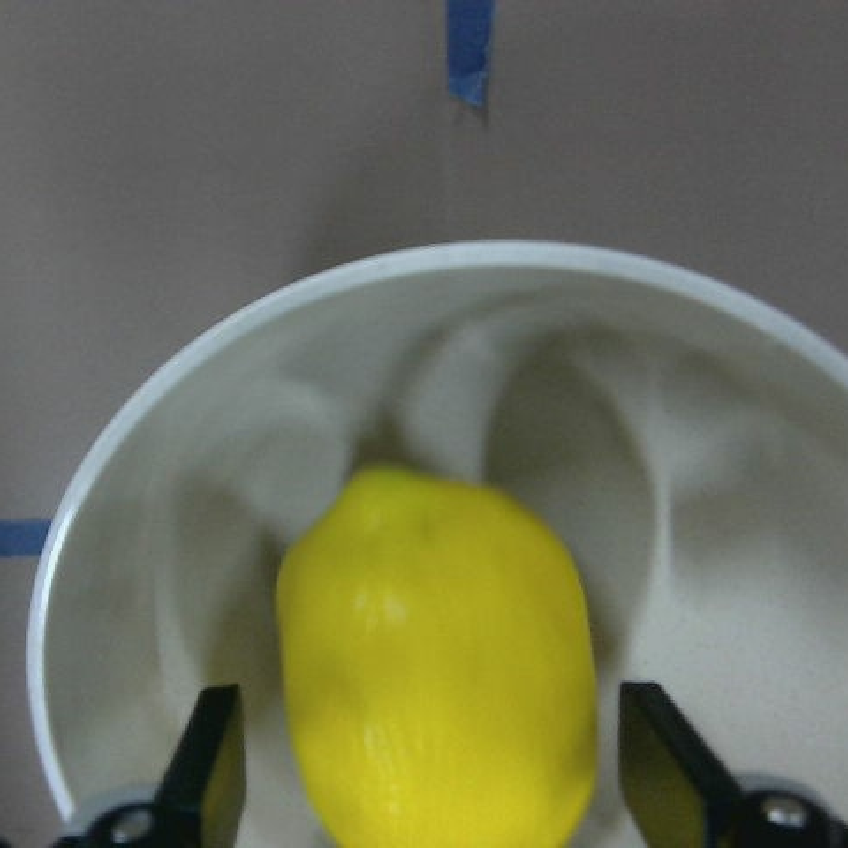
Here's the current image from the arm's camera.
sideways offset of the bowl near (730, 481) from fingertips: right by 67 mm
the lemon distance from viewpoint: 137 mm
the bowl distance along gripper axis: 24 mm
